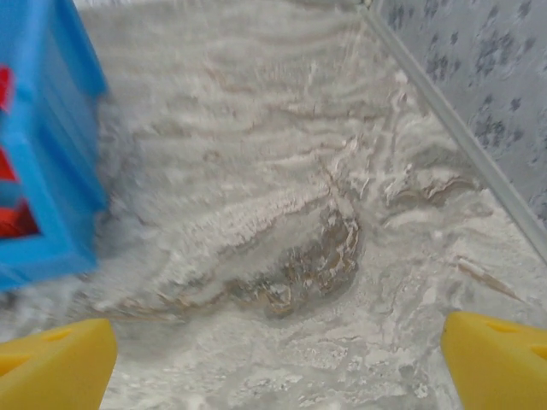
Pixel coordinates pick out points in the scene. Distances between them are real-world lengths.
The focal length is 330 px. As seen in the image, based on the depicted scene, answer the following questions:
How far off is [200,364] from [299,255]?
0.101 meters

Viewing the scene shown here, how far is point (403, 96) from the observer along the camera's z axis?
0.354 metres

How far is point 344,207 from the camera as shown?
0.279 m

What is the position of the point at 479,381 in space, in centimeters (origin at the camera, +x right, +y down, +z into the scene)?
(4.9, 4.2, 7.8)

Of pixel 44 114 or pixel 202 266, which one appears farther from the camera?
pixel 202 266

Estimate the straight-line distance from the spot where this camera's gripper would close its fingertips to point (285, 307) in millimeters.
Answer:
145

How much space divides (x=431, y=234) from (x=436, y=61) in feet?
0.909

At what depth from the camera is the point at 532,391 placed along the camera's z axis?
0.063 m

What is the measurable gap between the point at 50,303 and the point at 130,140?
0.149 meters

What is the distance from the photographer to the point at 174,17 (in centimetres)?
40.4

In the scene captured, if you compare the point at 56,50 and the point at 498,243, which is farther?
the point at 498,243

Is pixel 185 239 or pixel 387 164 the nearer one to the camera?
pixel 185 239

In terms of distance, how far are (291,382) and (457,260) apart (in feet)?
0.517

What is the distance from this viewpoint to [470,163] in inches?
12.25

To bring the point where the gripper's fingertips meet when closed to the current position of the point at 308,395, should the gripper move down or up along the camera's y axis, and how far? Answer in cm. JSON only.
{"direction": "down", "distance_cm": 8.3}

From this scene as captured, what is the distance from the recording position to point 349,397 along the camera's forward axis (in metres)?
0.207

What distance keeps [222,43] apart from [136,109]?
134 millimetres

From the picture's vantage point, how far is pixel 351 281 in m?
0.246

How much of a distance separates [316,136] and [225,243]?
0.137 metres

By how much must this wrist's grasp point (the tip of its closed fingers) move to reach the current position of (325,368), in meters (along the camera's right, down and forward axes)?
(0.032, 0.070, 0.122)

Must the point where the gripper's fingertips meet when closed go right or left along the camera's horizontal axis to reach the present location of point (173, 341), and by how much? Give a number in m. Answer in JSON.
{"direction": "left", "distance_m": 0.067}

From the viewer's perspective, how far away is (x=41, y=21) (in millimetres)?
207

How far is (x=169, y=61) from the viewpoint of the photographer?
36.1cm

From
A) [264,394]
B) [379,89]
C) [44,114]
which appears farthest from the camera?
[379,89]

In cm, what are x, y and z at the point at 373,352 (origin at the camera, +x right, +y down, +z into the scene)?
(6.6, 9.8, 22.2)

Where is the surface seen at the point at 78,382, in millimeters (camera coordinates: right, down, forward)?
(-46, 42, 78)

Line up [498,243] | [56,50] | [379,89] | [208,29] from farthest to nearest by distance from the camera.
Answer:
[208,29], [379,89], [498,243], [56,50]
